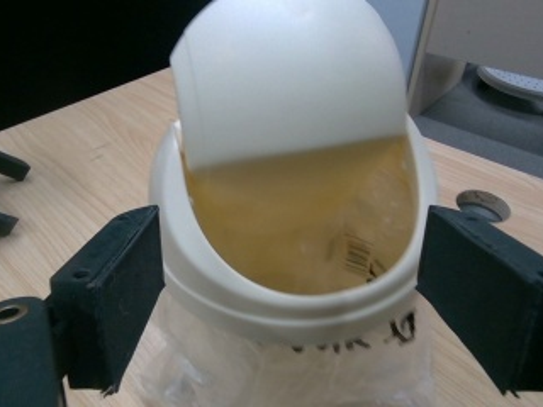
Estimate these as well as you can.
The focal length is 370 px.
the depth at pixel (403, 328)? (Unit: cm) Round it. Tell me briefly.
Around 16 centimeters.
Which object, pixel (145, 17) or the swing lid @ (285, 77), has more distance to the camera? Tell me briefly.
Pixel (145, 17) is farther.
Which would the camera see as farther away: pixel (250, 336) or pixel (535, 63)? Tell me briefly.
Pixel (535, 63).
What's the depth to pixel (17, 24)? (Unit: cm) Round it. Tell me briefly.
Maybe 87 centimeters.
